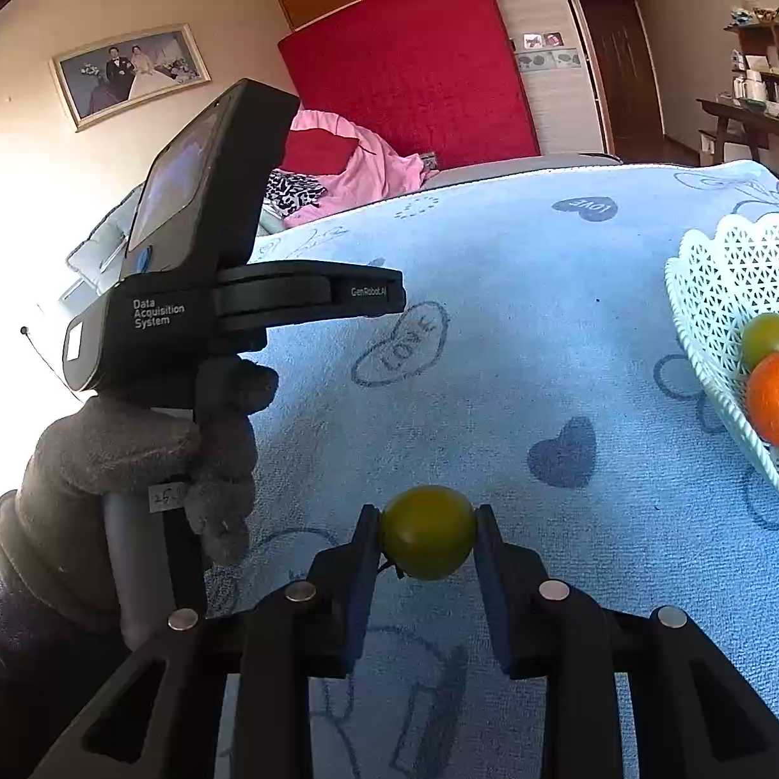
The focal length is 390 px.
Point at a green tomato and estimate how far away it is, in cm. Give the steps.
Location: (428, 531)
Endpoints: (423, 580), (431, 485)
Size in pixels = √((431 − 423)² + (580 − 485)²) = 95 px
True size ≈ 2.9 cm
Depth = focal length × true size ÷ size in pixels = 390 × 2.9 ÷ 95 = 11.9 cm
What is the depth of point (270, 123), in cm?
10.3
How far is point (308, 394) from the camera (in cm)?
24.4
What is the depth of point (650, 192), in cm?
30.1
